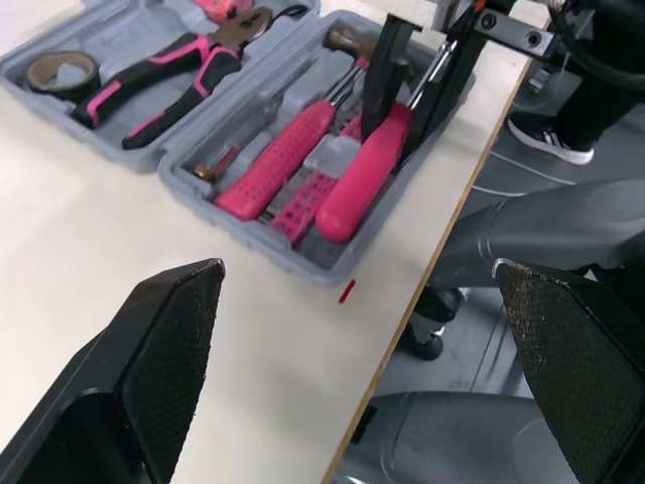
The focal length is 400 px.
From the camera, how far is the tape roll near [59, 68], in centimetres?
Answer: 25.7
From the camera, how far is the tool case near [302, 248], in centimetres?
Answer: 21.9
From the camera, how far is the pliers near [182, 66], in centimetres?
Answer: 26.9
